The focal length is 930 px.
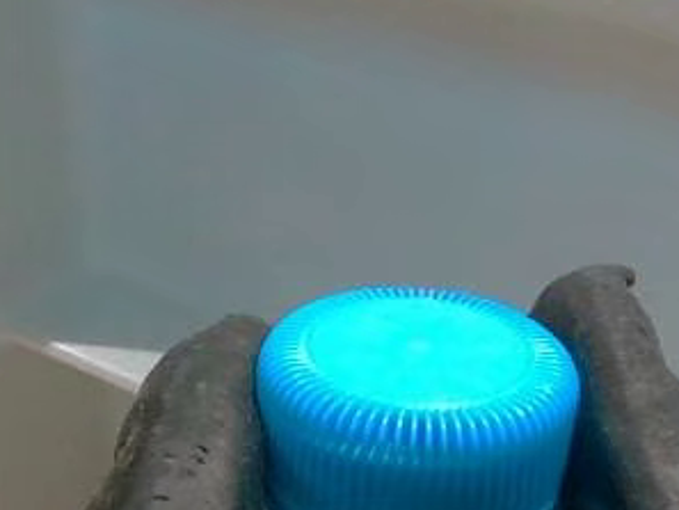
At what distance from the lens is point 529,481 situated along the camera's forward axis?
76 millimetres

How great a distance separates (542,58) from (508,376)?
0.23 m

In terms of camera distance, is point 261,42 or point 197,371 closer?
point 197,371

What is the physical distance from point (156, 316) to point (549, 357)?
1.182ft

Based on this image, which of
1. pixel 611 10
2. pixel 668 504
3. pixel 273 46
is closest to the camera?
pixel 668 504

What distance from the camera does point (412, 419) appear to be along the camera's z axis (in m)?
0.07

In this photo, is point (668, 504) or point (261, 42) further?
point (261, 42)

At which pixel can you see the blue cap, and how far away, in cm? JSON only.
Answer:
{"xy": [417, 421], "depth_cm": 7.4}

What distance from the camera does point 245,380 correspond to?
85 mm

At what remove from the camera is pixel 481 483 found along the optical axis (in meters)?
0.07

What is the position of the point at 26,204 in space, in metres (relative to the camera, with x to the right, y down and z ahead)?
(-0.141, -0.022, 0.417)

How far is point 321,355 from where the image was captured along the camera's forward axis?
3.27 inches

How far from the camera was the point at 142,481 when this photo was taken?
0.221 ft

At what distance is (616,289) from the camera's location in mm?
95

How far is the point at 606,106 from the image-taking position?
29.1 cm

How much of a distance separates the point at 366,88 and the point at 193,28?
7.5 cm

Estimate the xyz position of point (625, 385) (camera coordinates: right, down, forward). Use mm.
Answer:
(25, 11, 79)
